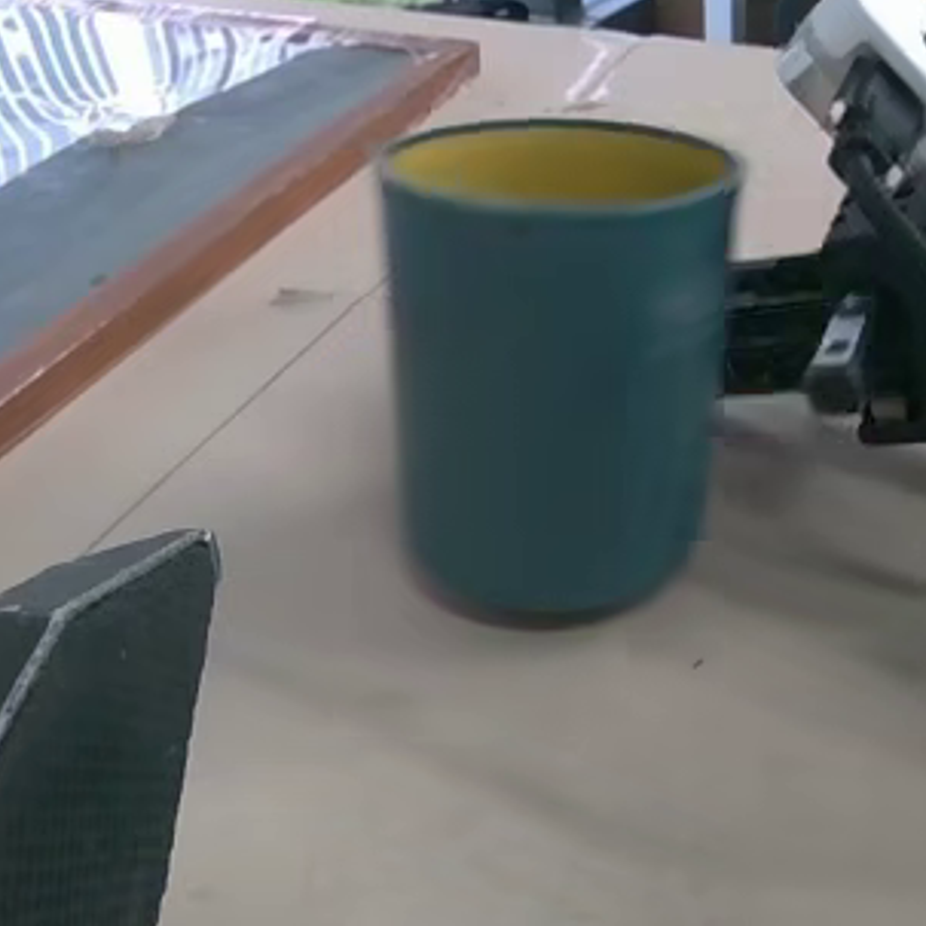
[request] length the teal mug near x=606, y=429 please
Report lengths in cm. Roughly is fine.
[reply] 11cm
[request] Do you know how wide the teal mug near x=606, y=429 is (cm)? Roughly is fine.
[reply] 7cm
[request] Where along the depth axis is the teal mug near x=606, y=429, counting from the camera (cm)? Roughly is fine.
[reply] 25cm
